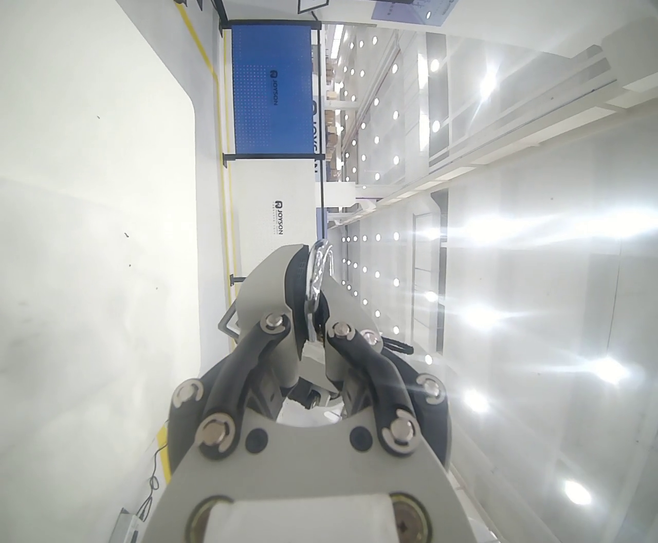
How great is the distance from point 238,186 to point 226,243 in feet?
2.300

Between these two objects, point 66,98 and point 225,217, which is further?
point 225,217

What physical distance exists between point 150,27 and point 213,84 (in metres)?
1.298

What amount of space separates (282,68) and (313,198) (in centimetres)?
152.3

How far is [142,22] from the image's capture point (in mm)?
1279

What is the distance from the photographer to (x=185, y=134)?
471mm

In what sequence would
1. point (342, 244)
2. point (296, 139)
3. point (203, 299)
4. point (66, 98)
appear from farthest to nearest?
point (342, 244) → point (296, 139) → point (203, 299) → point (66, 98)

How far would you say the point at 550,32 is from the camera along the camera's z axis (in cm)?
259.3

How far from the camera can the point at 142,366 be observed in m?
0.344

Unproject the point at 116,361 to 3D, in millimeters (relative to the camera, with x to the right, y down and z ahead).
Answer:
(-249, 111, 290)

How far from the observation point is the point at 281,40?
271.4 cm

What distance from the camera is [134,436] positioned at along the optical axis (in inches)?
12.63

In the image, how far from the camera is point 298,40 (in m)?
2.726

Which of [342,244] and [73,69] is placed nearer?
[73,69]

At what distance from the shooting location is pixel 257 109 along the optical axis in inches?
108.78

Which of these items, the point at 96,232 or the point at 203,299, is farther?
the point at 203,299

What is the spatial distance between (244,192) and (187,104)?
256.0cm

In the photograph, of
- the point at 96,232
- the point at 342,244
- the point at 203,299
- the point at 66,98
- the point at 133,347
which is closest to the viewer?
the point at 66,98

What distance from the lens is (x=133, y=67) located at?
30.0cm

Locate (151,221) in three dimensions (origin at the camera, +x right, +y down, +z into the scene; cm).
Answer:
(-25.4, -7.7, 36.5)

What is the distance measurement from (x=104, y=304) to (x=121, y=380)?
0.104m

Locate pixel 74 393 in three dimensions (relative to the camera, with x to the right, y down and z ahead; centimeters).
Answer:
(-24.1, 12.0, 22.4)

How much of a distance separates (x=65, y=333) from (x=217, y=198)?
112.85 inches
